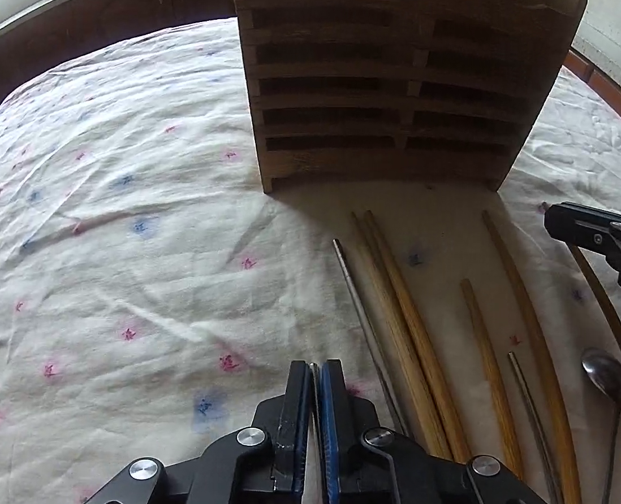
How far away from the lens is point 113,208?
0.561 ft

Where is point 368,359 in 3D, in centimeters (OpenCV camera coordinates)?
(2.2, 4.1, 12.8)

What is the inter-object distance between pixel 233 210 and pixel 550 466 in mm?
188

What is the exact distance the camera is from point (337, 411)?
0.271ft

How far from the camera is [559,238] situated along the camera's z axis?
15.4cm

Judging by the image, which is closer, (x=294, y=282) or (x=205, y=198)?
(x=294, y=282)

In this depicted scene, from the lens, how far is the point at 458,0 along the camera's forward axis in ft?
0.322

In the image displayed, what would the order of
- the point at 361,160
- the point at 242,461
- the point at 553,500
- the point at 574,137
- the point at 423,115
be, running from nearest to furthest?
the point at 242,461
the point at 553,500
the point at 423,115
the point at 361,160
the point at 574,137

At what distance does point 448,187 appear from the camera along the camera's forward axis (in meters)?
0.183

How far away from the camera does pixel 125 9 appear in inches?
33.08

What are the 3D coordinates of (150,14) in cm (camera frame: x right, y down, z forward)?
(-53.4, -82.2, 89.2)

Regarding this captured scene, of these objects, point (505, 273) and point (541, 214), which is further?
point (541, 214)

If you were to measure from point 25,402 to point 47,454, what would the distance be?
0.028 metres

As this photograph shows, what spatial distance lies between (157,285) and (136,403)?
53mm

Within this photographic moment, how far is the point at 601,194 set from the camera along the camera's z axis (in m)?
0.194

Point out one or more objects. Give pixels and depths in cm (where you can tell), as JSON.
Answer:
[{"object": "metal spoon", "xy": [606, 372]}, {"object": "wooden slatted utensil holder", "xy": [396, 81], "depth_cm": 13.2}, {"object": "white floral cloth", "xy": [102, 250], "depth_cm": 15.5}, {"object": "thin metal chopstick", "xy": [313, 403]}]

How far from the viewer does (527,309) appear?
14.0 cm

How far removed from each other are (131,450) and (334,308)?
0.327ft
